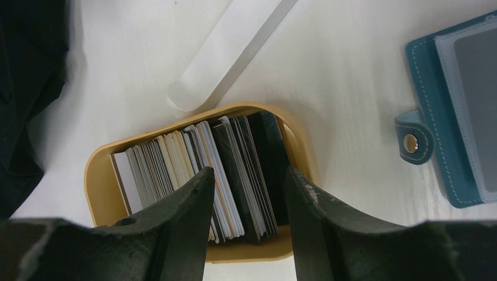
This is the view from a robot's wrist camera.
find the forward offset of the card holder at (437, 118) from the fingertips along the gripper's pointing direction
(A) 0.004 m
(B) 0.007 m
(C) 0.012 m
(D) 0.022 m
(D)

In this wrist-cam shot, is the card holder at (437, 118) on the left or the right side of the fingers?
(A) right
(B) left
(A)

